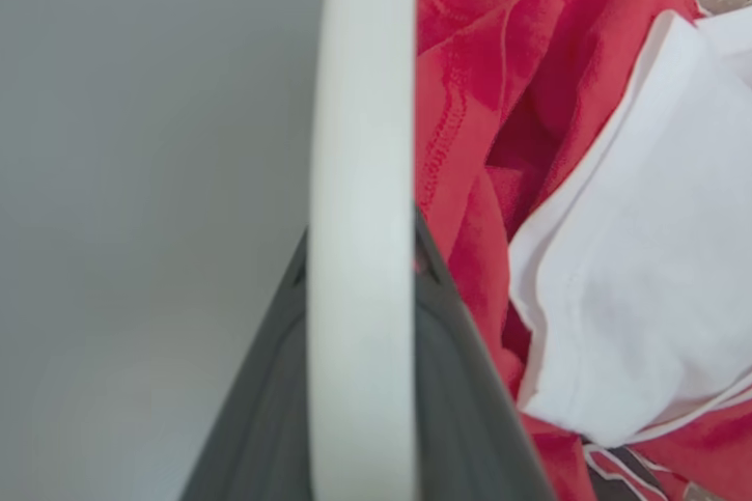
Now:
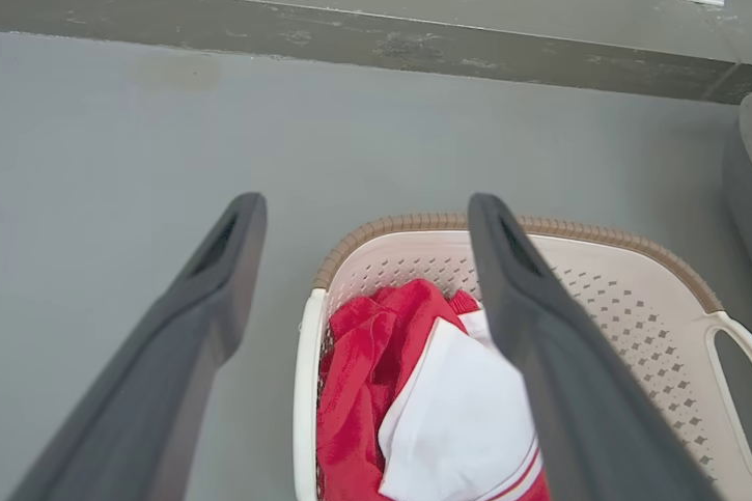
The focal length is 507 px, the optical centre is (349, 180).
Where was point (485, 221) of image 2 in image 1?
moved
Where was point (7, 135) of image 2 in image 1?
out of view
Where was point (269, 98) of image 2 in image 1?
out of view
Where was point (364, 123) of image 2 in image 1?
out of view
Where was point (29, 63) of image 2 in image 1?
out of view
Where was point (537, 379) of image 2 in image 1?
on the gripper
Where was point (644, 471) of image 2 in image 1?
on the gripper
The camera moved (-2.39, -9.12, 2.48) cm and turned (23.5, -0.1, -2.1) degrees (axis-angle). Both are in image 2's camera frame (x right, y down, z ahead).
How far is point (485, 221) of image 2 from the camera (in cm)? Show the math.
Same point in image 1: it moved, so can't triangulate
Depth by eye ≈ 9.4 cm
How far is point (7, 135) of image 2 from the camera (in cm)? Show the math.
Same point in image 1: out of view, so can't triangulate
Depth by eye ≈ 47.3 cm
